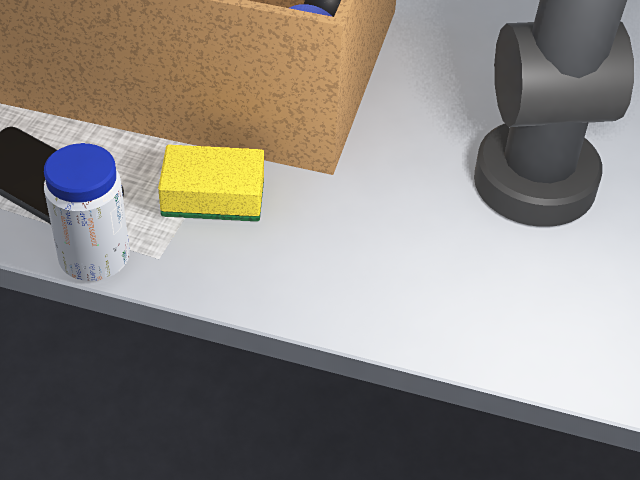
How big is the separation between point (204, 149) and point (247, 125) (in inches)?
1.88

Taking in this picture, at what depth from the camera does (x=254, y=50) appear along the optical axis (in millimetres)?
986

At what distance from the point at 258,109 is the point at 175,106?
0.266ft

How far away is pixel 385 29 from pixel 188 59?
26.5cm

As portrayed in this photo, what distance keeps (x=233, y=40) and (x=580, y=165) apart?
32.8 cm

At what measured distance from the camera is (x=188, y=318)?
37.66 inches

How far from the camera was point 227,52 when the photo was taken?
996 millimetres

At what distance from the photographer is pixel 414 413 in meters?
1.88

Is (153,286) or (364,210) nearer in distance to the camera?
(153,286)

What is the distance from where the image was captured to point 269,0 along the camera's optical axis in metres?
1.24

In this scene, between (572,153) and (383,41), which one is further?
(383,41)

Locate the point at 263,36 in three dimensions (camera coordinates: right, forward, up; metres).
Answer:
(-0.047, 0.972, 0.170)

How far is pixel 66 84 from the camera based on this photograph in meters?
1.08

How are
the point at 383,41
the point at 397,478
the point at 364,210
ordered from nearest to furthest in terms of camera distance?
the point at 364,210, the point at 383,41, the point at 397,478

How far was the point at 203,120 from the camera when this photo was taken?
1.06m

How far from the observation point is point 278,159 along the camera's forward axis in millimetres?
1073

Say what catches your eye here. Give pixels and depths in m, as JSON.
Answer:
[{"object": "jar", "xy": [86, 211], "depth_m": 0.905}]

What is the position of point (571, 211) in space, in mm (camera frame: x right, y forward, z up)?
(221, 1022, 25)
